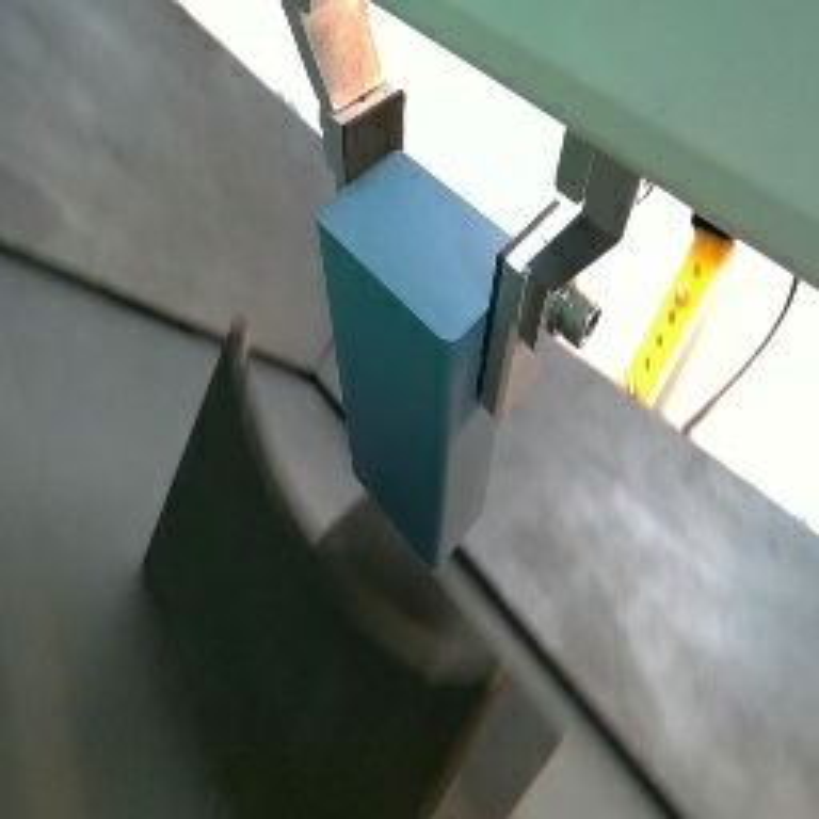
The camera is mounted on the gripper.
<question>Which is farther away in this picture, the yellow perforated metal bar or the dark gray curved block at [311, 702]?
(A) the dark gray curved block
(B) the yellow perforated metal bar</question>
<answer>(B)</answer>
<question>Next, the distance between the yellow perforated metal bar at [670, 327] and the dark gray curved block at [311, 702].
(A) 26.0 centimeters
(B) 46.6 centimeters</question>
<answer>(B)</answer>
